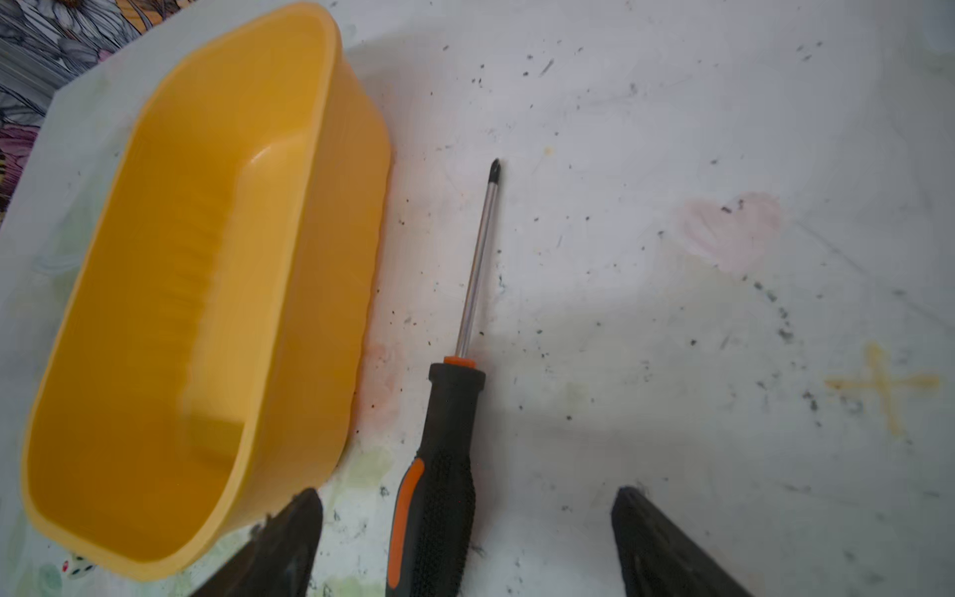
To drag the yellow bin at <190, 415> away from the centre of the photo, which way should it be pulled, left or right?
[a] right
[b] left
[b] left
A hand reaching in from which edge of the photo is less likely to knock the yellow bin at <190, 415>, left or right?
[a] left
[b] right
[b] right
